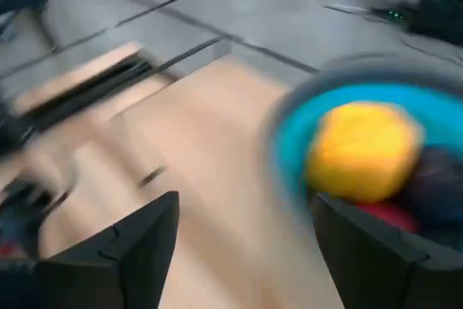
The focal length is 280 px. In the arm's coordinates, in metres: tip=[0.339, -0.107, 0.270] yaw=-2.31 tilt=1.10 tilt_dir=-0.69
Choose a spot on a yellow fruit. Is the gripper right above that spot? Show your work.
Yellow fruit: at (367, 142)
Spot straight below the gripper: (250, 302)
Offset right in the image ~ 0.094 m
Offset up in the image ~ 0.087 m
Image right, in the arm's axes = (cos(yaw), sin(yaw)) = (cos(-2.31), sin(-2.31)) = (-0.674, -0.739)
Image up, in the arm's axes = (-sin(yaw), cos(yaw)) = (0.739, -0.674)
Move = offset right * image right + offset up * image up = 0.094 * (-0.674, -0.739) + 0.087 * (0.739, -0.674) = (0.001, -0.128) m
New position = tip + move = (0.339, -0.107) + (0.001, -0.128) = (0.340, -0.235) m
Distance to move = sqrt(0.001**2 + (-0.128)**2) = 0.128 m
Lined up (within 0.02 m)? 0.128 >= 0.02, so no
